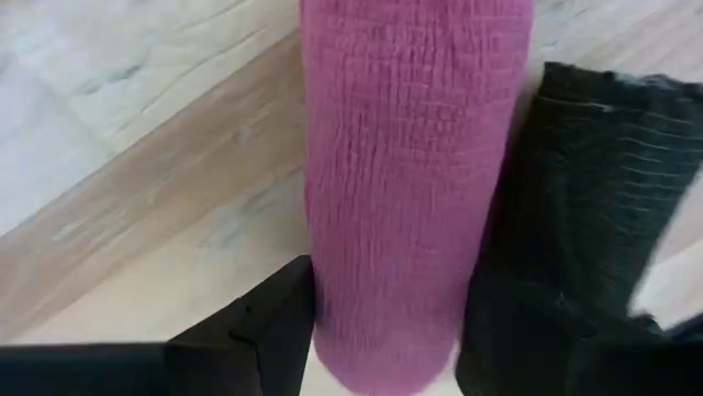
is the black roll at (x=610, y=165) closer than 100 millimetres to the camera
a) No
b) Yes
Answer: b
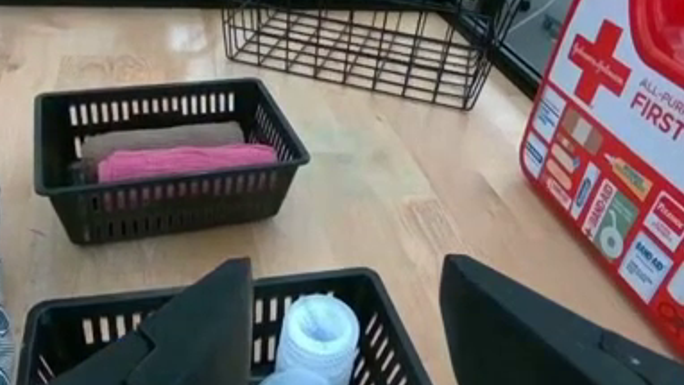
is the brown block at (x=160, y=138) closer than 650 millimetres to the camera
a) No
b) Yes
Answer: b
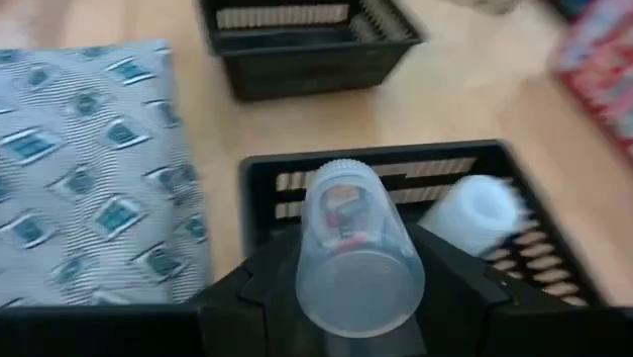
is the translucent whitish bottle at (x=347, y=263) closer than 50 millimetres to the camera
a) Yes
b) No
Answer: b
